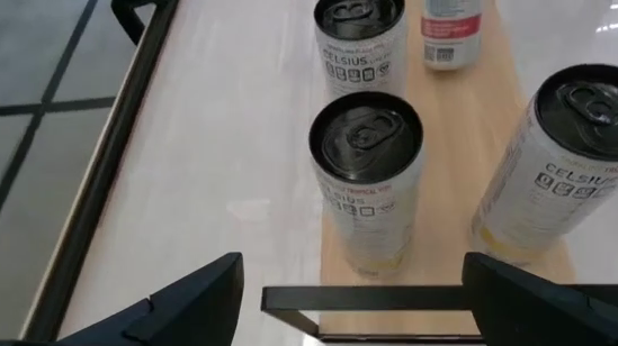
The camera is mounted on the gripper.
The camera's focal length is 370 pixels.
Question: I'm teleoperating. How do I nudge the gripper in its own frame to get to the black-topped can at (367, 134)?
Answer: Move 13 millimeters right, 28 millimeters up and 82 millimeters forward.

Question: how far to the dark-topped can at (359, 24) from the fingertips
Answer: Something like 160 millimeters.

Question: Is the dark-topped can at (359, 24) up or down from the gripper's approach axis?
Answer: For pointing at the dark-topped can at (359, 24), the required vertical shift in gripper coordinates is up.

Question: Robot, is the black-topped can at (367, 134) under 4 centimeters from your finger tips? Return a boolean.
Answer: false

